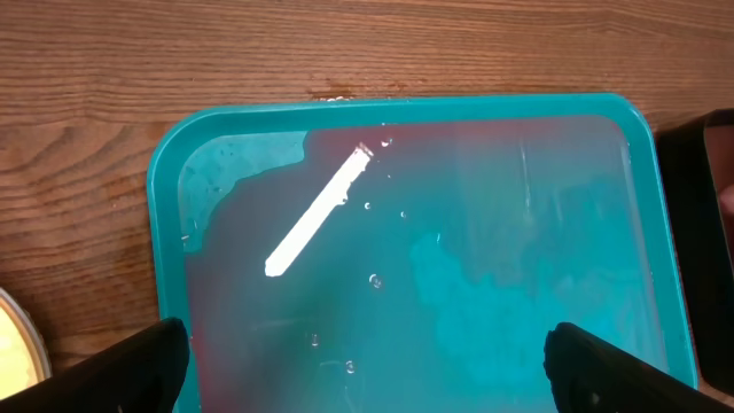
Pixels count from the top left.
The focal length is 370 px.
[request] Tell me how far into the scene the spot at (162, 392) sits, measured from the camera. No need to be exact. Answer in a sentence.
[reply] The depth at the spot at (162, 392) is 8 centimeters.
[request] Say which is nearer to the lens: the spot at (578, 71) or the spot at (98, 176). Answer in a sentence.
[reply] Measured from the camera, the closer of the spot at (578, 71) and the spot at (98, 176) is the spot at (98, 176).
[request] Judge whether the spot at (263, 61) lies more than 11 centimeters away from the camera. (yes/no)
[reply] Yes.
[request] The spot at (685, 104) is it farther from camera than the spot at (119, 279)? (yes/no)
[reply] Yes.
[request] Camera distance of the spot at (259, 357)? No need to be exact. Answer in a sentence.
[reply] The spot at (259, 357) lies at roughly 23 centimeters from the camera.
